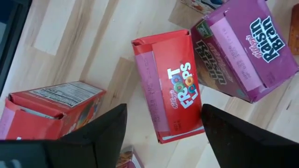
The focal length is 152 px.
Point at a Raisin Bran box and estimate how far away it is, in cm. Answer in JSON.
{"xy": [245, 46], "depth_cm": 10.1}
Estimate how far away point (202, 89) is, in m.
0.228
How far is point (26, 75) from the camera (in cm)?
22.1
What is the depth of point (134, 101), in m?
0.228
